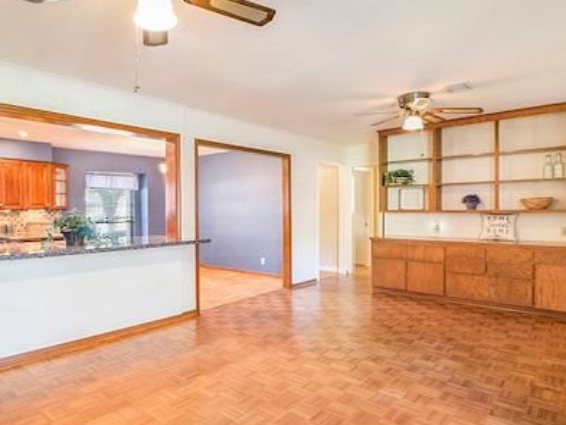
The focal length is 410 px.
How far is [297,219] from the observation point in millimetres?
6482

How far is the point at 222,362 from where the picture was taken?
3.26 metres

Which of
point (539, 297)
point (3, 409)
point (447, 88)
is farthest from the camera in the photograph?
point (539, 297)

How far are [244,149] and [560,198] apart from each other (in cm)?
389

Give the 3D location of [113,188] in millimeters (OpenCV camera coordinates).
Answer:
(-3619, -518, 8212)

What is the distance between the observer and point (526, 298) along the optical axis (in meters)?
5.10

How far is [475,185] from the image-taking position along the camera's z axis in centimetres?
586

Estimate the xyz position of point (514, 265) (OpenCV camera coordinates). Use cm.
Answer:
(271, 64, 517)

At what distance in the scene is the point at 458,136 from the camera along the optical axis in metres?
5.96

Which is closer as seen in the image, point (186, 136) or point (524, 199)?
point (186, 136)

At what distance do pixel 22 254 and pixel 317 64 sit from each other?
9.25 feet

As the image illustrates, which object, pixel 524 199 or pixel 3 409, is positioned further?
pixel 524 199

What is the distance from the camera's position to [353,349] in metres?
3.67

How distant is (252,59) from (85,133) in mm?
3883

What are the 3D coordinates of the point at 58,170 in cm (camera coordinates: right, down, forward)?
(-419, -78, 709)

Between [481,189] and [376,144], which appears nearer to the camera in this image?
[481,189]

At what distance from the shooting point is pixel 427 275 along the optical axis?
5.77 meters

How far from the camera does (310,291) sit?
617 centimetres

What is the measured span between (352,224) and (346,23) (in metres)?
5.37

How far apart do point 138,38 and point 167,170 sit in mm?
1903

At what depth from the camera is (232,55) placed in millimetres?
3063

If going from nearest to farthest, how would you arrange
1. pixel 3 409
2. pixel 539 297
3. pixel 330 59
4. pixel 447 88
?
pixel 3 409, pixel 330 59, pixel 447 88, pixel 539 297

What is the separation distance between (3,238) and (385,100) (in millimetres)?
6268
